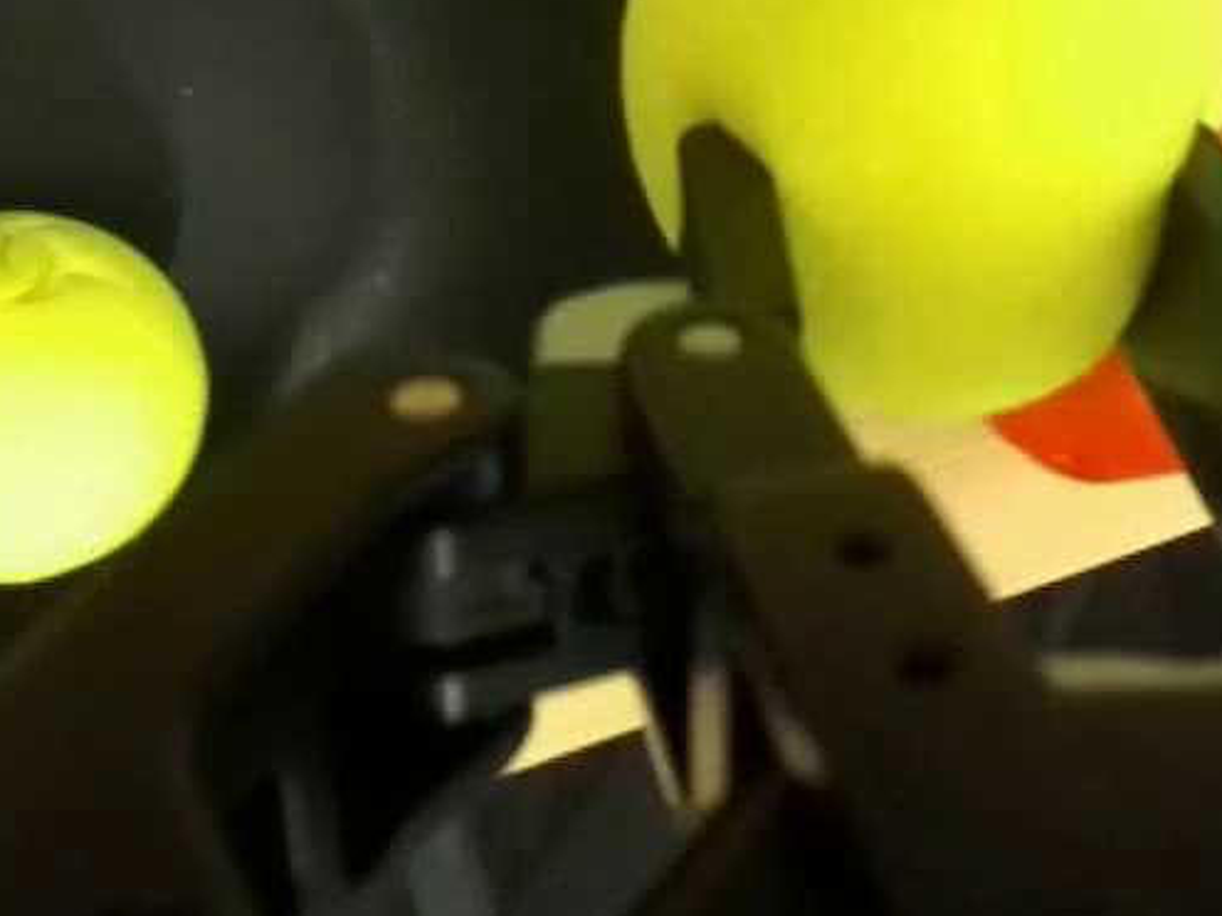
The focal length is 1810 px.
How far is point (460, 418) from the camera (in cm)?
11.7
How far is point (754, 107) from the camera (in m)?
0.157
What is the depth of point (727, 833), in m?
0.084
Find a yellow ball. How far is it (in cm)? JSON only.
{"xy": [931, 23], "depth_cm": 15.0}
